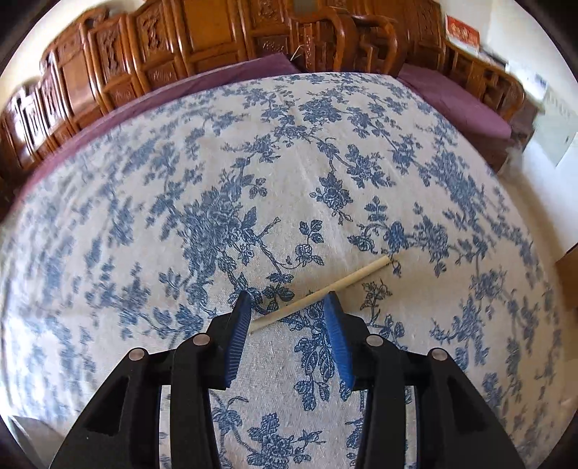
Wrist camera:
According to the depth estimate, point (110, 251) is 156 mm from the camera.
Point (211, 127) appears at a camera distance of 229 mm.
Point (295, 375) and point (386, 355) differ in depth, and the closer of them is point (386, 355).
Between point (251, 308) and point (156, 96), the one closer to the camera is point (251, 308).
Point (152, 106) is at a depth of 566 mm.
